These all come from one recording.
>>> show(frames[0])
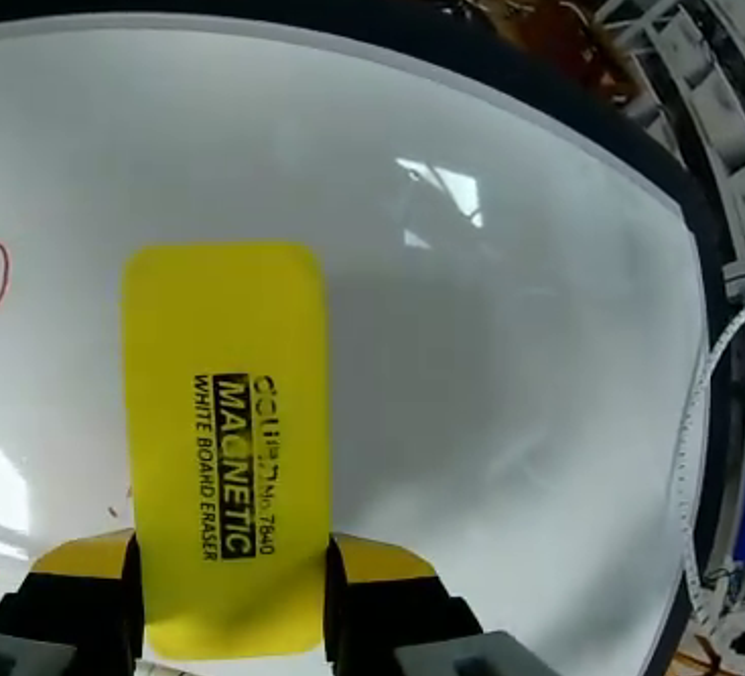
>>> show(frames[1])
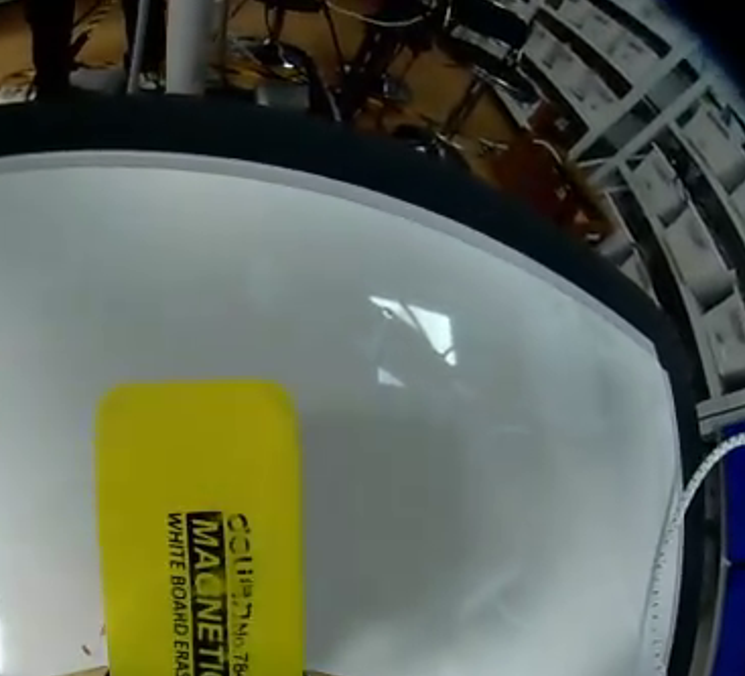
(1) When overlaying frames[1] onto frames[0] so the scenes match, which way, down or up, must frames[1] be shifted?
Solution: up
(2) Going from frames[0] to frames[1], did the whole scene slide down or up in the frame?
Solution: down
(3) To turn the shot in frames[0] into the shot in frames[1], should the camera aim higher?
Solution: yes
